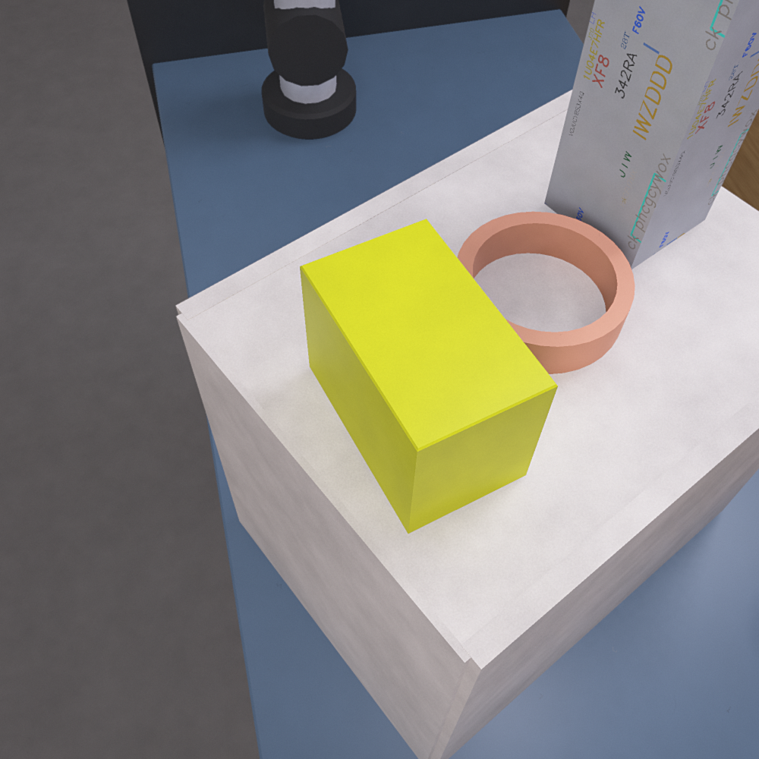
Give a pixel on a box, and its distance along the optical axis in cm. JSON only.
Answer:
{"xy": [423, 372], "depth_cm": 32.0}

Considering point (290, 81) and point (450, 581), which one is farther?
point (290, 81)

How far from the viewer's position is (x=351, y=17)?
3.317ft

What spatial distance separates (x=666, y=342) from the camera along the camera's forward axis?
0.43 metres

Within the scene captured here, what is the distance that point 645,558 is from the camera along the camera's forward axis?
1.598 ft

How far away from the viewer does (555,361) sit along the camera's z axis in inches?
16.00

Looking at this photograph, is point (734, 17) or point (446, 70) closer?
point (734, 17)

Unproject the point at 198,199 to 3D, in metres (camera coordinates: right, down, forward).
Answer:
(-0.194, -0.193, 0.861)

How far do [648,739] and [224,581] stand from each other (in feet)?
3.08

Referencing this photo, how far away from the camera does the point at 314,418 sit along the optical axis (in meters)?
0.40

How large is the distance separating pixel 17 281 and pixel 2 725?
929 millimetres

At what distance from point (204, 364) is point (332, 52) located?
522 millimetres

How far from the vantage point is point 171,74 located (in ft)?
3.23

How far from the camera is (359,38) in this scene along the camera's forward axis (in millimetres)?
1032

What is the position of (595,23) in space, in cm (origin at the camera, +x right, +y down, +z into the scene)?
(10.4, -17.1, 38.6)

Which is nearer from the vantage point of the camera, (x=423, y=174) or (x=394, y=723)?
(x=423, y=174)

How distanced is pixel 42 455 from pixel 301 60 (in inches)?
39.11

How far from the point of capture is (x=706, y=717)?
1.881 ft
